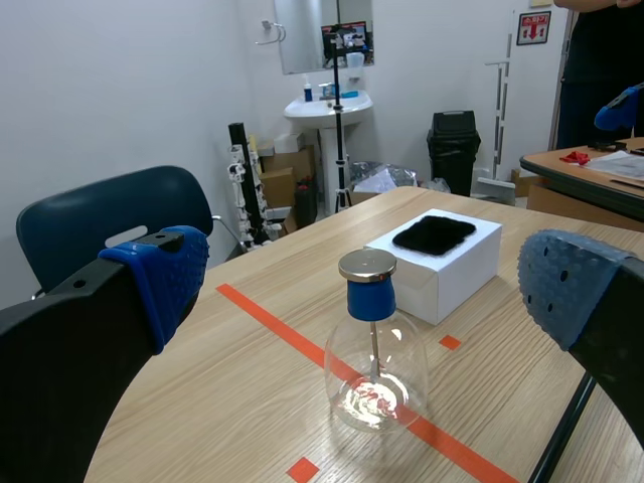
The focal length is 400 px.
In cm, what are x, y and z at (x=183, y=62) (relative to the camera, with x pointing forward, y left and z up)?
(181.4, 65.5, 85.9)

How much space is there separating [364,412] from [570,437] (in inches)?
6.47

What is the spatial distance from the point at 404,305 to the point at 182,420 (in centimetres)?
28.4

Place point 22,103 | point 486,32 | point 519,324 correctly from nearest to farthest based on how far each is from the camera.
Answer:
point 519,324 → point 22,103 → point 486,32

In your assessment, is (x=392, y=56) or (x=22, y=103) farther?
(x=392, y=56)

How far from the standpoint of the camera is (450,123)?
2.42 meters

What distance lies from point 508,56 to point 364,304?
96.36 inches

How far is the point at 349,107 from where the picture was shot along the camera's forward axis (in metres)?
2.31

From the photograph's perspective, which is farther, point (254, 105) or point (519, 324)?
point (254, 105)

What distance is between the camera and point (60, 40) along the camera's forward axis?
48.41 inches

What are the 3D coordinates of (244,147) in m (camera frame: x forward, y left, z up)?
(1.958, 0.403, 0.502)

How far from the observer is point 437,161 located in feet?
8.05

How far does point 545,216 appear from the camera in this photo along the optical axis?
720mm

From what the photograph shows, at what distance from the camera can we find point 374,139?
273.8 centimetres

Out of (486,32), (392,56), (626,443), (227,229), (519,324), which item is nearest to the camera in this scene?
(626,443)

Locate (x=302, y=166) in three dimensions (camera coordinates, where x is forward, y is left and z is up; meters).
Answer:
(2.717, 0.158, 0.563)

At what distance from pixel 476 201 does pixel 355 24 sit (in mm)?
2143

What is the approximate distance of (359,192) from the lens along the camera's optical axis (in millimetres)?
2288

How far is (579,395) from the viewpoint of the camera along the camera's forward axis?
1.107 feet

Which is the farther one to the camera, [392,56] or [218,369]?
[392,56]

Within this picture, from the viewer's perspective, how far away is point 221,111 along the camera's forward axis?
2158 mm

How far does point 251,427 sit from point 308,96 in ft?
8.29

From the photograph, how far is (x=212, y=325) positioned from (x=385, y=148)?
2.43 metres
